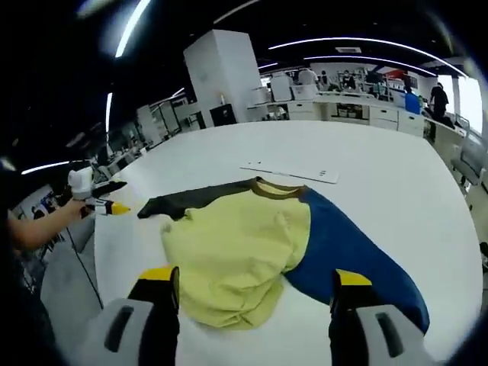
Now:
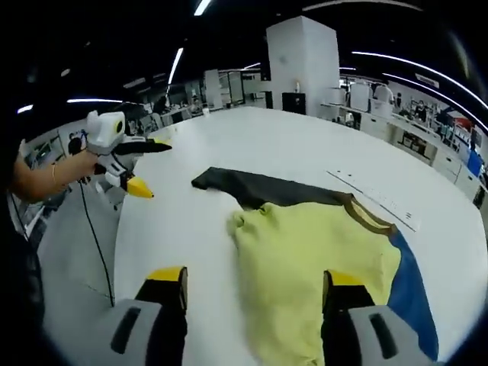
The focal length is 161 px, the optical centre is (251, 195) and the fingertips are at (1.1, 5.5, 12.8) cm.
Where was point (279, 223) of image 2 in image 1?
[197, 221]
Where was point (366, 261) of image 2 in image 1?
[271, 224]
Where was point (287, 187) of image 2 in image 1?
[203, 192]
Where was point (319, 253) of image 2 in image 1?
[230, 232]
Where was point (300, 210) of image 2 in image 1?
[213, 206]
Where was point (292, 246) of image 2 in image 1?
[208, 234]
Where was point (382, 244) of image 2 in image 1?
[289, 205]
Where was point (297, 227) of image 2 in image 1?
[212, 219]
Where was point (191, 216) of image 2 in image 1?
[140, 240]
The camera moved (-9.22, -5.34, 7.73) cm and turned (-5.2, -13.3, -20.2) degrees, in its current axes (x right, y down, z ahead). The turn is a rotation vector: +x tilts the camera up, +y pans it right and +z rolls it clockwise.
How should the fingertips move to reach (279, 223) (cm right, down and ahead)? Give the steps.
Match in image 1: (197, 221)
Lens distortion: too large to triangulate
Depth by eye: about 26.6 cm
Right of the camera: about 4.6 cm
Down from the camera: about 4.8 cm
From the fingertips = (right, down, depth) - fingertips = (4.6, 4.8, 26.6) - (1.1, 5.5, 12.8) = (3.5, -0.7, 13.8) cm
If I closed now, would that point be between the fingertips? no
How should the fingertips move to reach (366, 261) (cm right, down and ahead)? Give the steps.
Match in image 1: (271, 224)
Lens distortion: too large to triangulate
Depth by eye: about 17.5 cm
Right of the camera: about 16.5 cm
Down from the camera: about 9.6 cm
From the fingertips = (right, down, depth) - fingertips = (16.5, 9.6, 17.5) - (1.1, 5.5, 12.8) = (15.4, 4.1, 4.7) cm
If I closed now, would that point be between the fingertips? no
